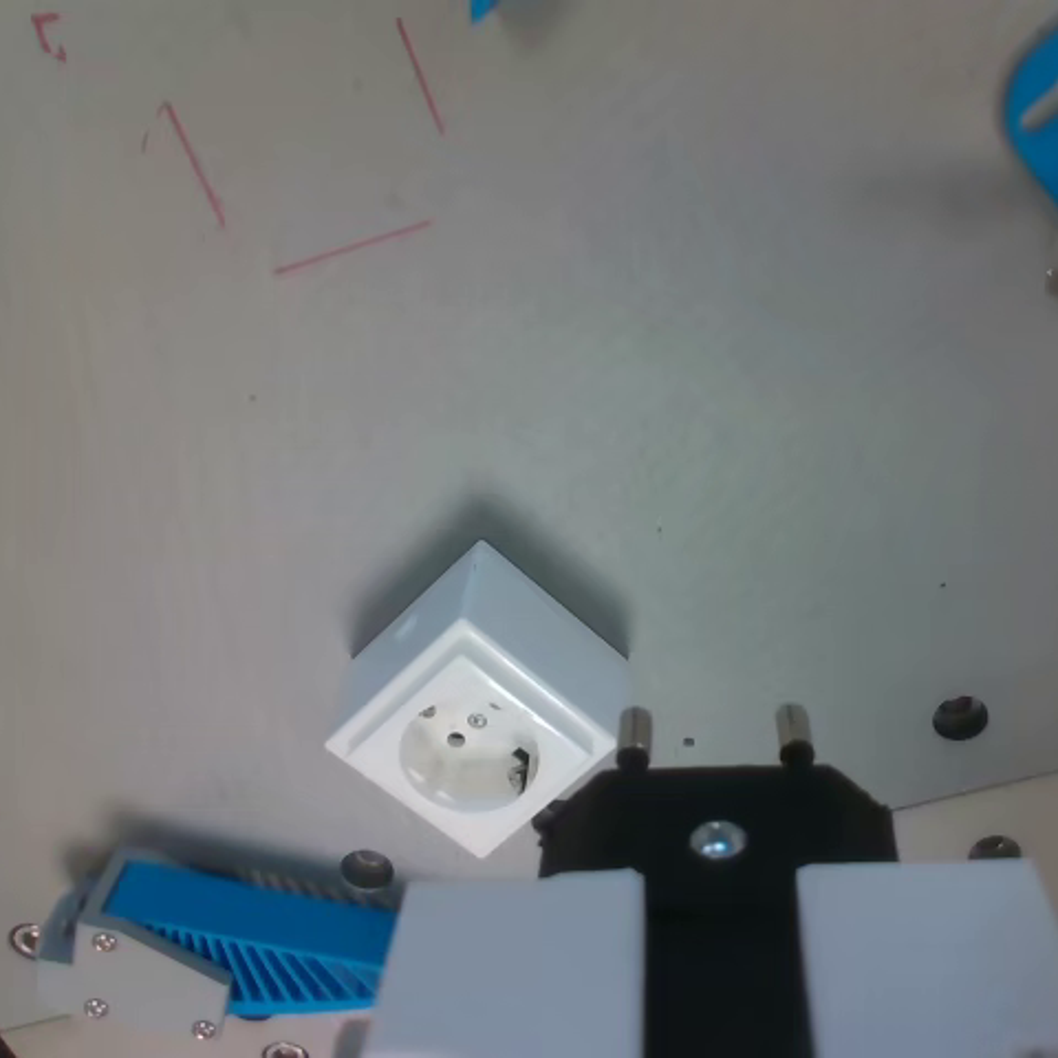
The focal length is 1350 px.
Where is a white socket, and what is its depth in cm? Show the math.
Pixel: (486, 699)
Endpoints: (402, 801), (563, 608)
Size in the image = √((563 − 402)² + (801 − 608)²) = 251 px
Physical size ≈ 7.3 cm
Depth = focal length × physical size / size in the image = 1350 × 7.3 / 251 = 39.3 cm
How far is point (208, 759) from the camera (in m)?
0.445
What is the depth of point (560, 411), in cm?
38.7
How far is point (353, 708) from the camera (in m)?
0.389
